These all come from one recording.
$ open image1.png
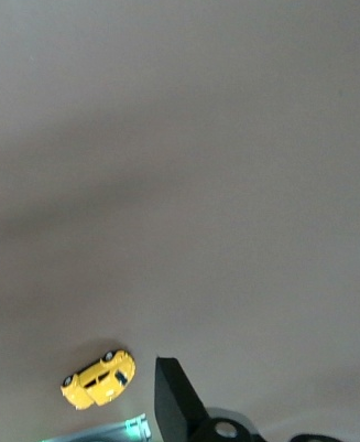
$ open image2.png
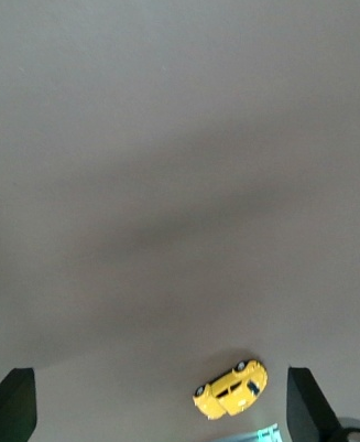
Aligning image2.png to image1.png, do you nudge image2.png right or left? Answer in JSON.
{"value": "left"}
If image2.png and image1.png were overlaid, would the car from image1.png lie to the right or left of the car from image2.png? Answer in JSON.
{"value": "left"}
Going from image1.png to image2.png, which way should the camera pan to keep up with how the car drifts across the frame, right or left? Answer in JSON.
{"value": "right"}
